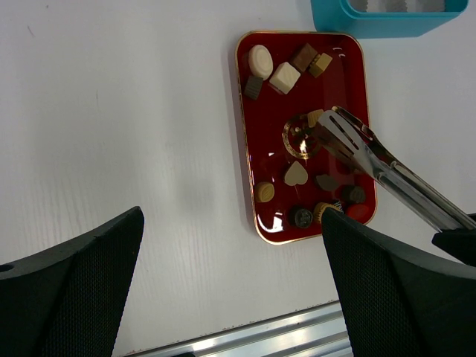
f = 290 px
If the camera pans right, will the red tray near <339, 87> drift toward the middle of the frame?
yes
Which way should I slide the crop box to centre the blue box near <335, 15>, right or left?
right
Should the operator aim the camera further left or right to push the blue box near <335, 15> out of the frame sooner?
left
